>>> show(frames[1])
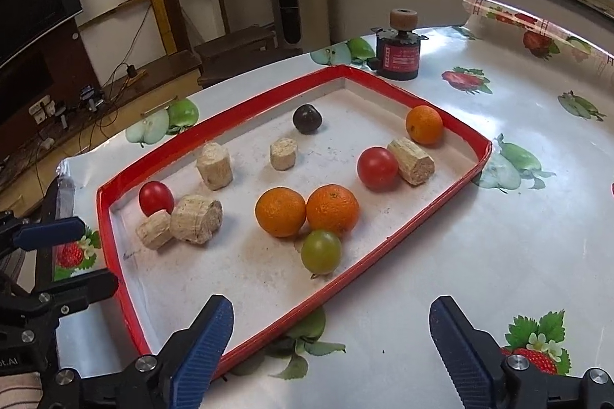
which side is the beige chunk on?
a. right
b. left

a

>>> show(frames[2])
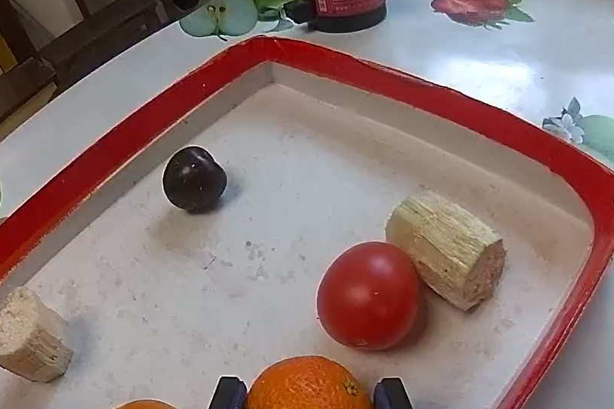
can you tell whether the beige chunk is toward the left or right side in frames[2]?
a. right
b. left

a

